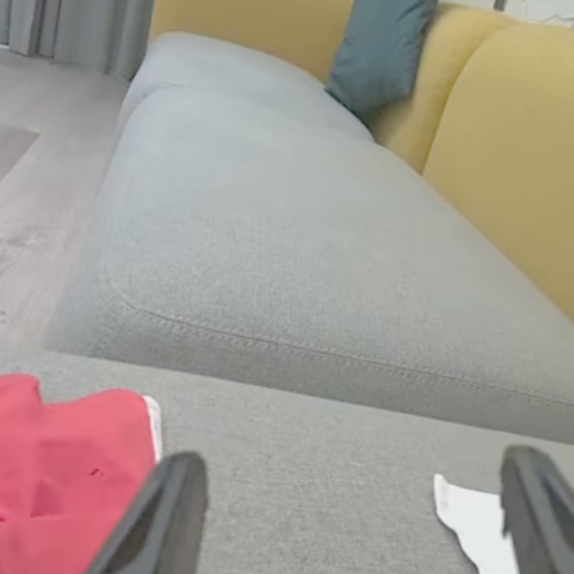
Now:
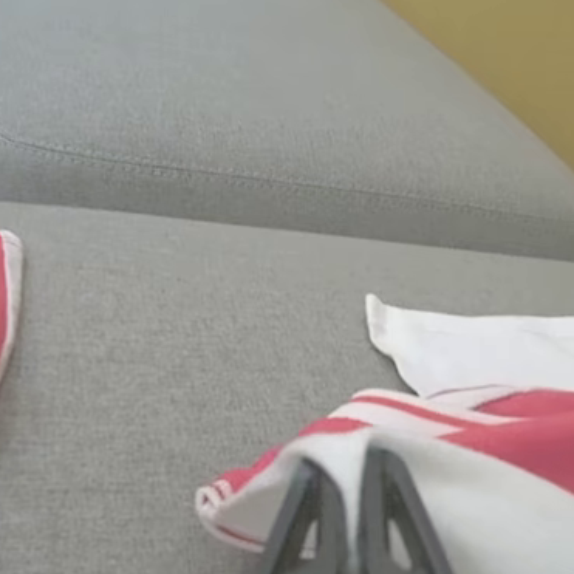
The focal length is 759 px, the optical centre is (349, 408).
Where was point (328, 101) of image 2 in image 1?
[398, 291]
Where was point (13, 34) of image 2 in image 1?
[136, 213]
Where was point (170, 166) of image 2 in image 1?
[262, 338]
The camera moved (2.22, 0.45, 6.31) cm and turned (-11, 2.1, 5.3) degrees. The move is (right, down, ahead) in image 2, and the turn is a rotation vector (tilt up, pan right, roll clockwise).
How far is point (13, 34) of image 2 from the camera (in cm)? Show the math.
Same point in image 1: (136, 213)
Lens distortion: too large to triangulate
Depth ≈ 62.3 cm
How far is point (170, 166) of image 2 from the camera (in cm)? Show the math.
Same point in image 1: (262, 338)
Lens distortion: small
Corrected for the turn = (262, 338) rotated by (11, -2.1, -5.3) degrees = (217, 196)
Shift in x = 217 - 170 = 47 px
Pixels from centre = 217 - 349 = -132 px
Depth = (focal length * move right - pixels from centre * move ahead) / shift = (759 * 2.22 - (-132) * 6.31) / 47 = (1684.98 - (-832.92)) / 47 = 2517.9 / 47 = 53.6 cm
